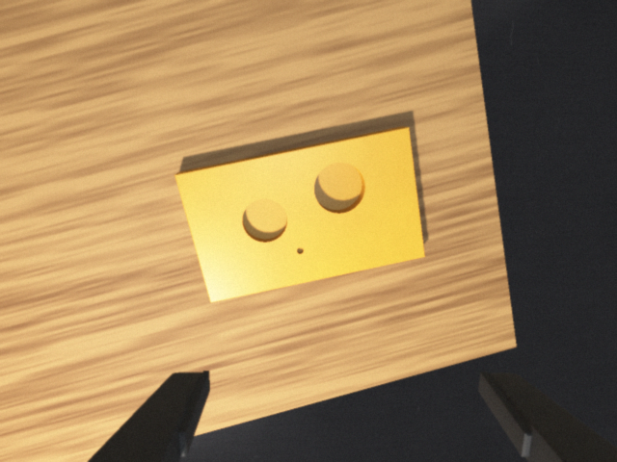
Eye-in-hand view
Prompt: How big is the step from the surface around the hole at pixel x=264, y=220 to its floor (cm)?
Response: 0.8

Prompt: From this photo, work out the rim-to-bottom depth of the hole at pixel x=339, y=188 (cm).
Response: 1.1

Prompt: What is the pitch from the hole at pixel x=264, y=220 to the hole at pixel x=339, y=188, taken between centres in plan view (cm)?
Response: 5.2

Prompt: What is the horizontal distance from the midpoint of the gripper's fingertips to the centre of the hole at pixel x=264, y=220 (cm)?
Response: 2.2

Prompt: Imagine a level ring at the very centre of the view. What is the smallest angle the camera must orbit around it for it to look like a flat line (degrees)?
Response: 74

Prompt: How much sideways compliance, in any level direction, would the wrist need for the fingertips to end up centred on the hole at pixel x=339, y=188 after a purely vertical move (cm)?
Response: 3.0

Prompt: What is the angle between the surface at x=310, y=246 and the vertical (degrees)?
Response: 90

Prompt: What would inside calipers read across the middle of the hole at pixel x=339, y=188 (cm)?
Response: 3.3

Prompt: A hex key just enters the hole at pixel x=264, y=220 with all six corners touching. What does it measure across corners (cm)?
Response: 2.9

